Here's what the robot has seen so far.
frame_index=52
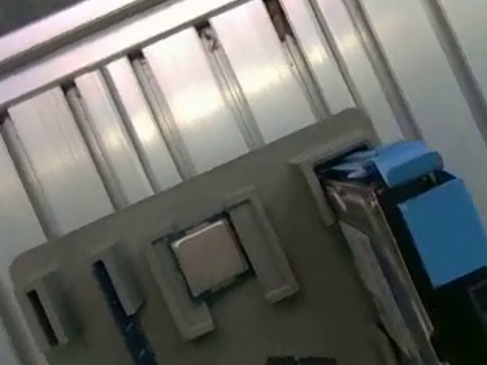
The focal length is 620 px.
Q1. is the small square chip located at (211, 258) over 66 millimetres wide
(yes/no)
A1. No

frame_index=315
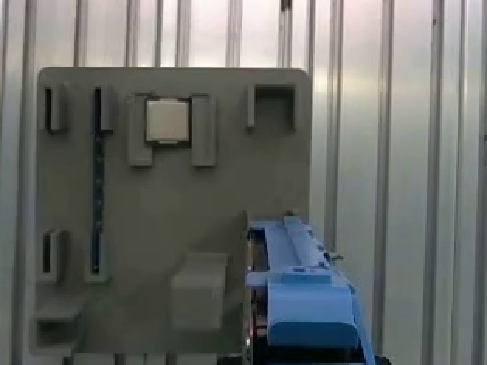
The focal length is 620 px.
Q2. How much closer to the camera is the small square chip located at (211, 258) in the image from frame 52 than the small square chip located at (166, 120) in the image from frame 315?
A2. 146 millimetres

